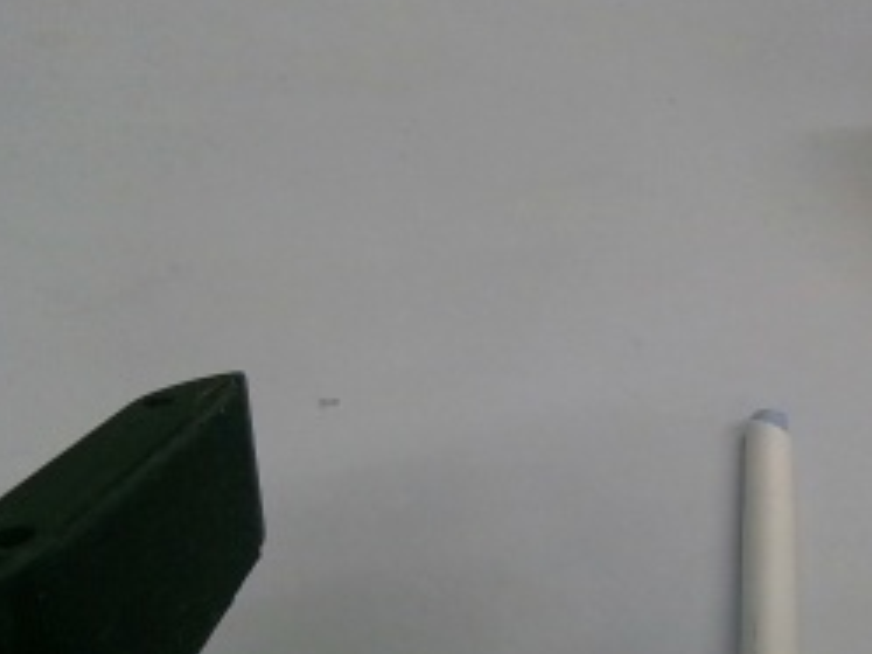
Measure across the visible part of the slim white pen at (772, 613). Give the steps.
Actual size ≈ 1.3 cm
Opposite edges: (740, 613), (796, 613)
Apparent size = 796 - 740 = 56 px
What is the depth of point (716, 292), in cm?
24.8
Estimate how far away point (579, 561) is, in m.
0.180
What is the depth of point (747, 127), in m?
0.313
